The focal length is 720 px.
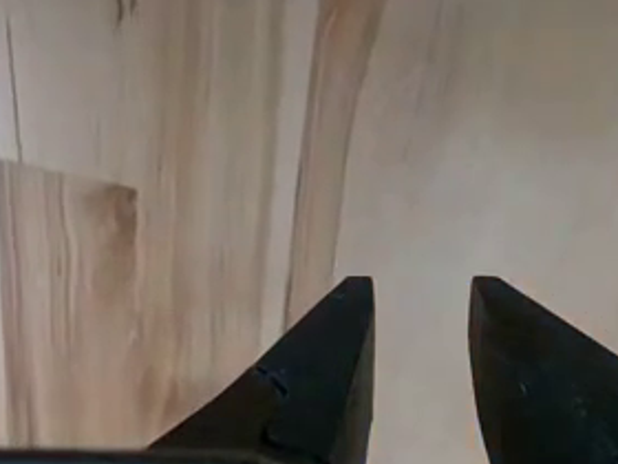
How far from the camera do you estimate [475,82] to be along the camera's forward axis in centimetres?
16.1

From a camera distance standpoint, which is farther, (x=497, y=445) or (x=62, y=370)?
(x=62, y=370)

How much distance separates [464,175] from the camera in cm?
17.0

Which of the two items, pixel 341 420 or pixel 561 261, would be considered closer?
pixel 341 420

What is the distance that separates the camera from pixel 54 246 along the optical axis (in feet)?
0.696

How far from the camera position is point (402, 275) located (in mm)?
185

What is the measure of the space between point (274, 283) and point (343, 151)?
0.043 metres

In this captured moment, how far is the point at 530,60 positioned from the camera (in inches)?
6.11

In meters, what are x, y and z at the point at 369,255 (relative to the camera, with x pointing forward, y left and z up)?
(0.185, -0.016, -0.006)

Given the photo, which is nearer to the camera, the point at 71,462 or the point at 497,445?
the point at 71,462

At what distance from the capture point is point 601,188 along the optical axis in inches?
6.37

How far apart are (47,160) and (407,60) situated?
10.4 cm

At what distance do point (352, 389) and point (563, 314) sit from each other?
121 mm

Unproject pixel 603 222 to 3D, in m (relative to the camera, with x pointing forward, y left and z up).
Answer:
(0.165, -0.070, 0.002)

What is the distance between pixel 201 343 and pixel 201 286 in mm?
19

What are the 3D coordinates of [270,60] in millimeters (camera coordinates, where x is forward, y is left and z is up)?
(172, 9, 42)

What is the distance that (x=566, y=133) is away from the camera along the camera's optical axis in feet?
0.522

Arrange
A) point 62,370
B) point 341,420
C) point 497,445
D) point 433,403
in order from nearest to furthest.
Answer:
point 341,420 → point 497,445 → point 433,403 → point 62,370

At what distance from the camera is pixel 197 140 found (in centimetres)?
18.6

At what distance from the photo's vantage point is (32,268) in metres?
0.218

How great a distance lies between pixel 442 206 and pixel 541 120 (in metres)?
0.032

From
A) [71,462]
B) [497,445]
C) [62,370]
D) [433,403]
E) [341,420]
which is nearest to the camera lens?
[71,462]
